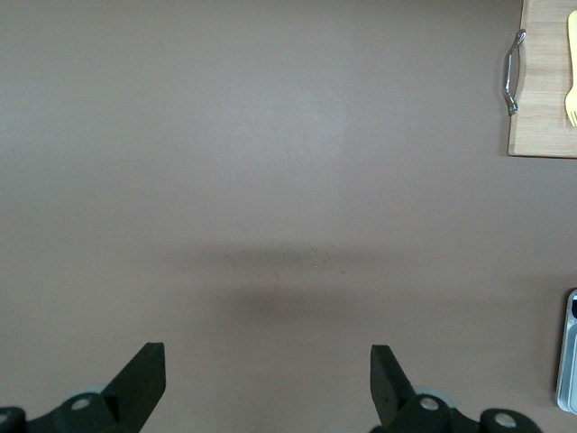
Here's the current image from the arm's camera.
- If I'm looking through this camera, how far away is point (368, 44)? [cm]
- 50.8 cm
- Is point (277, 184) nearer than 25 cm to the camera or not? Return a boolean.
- false
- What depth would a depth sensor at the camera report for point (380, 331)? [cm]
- 56.3 cm
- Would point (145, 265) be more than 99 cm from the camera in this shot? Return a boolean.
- false
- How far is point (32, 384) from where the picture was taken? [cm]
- 58.0 cm
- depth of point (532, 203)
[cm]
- 53.5 cm
